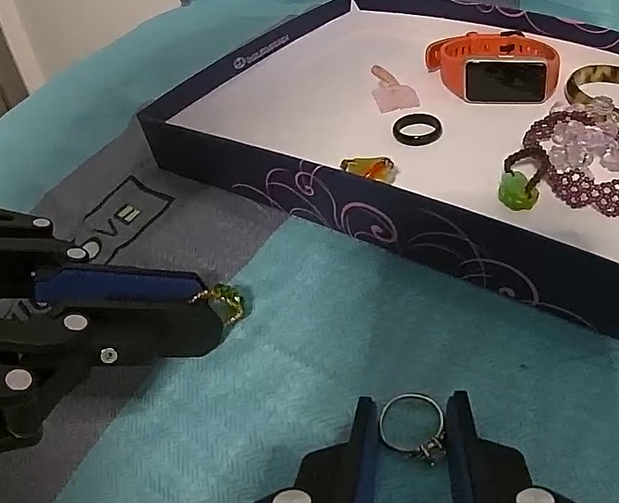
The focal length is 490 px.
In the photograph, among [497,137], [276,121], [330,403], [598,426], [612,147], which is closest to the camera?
[598,426]

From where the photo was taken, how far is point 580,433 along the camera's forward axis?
0.353 feet

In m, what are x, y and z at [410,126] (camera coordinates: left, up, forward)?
(-0.046, 0.060, 0.221)

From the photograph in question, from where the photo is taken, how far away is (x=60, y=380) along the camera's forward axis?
0.108 m

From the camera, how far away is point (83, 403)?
0.155 metres

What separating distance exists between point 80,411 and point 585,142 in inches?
8.70

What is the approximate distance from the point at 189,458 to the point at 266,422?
26mm

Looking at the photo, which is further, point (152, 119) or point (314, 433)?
point (152, 119)

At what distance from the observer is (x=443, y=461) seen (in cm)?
11.4

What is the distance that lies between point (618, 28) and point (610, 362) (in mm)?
282

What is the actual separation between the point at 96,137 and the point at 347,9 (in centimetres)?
19.3

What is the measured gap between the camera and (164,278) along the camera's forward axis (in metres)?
0.160

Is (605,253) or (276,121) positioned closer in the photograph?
(605,253)

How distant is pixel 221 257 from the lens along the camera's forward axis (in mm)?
188

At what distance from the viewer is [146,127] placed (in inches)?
8.99

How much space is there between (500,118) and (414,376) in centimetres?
14.2

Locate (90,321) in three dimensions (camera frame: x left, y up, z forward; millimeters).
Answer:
(64, -18, 128)

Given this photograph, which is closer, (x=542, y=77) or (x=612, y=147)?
(x=612, y=147)

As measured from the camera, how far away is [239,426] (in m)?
0.136

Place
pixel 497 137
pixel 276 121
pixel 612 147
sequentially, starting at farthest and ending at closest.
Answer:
pixel 276 121, pixel 497 137, pixel 612 147

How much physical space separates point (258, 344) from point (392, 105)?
0.474 feet

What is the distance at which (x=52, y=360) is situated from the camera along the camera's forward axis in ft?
0.355

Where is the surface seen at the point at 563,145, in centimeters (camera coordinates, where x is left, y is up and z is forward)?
(-10.3, 4.6, 17.8)
